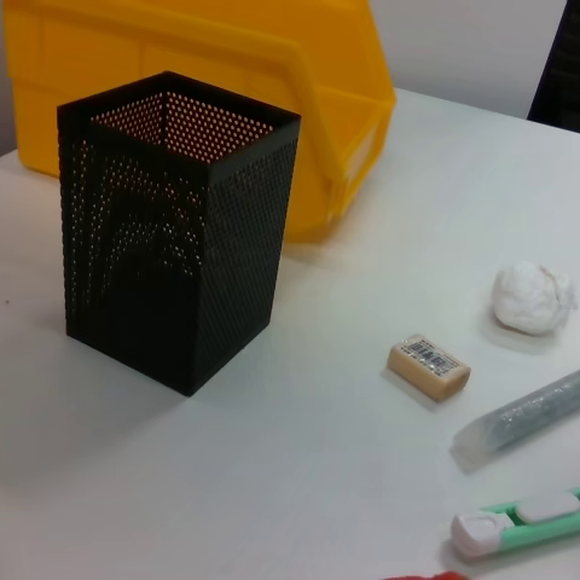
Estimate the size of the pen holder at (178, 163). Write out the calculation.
Actual size ≈ 13.3 cm
Edge pixels: (140, 370), (185, 77)
Apparent size = √((185 - 140)² + (370 - 77)²) = 296 px
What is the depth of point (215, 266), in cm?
29.2
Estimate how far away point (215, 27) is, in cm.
36.9
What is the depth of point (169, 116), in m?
0.34
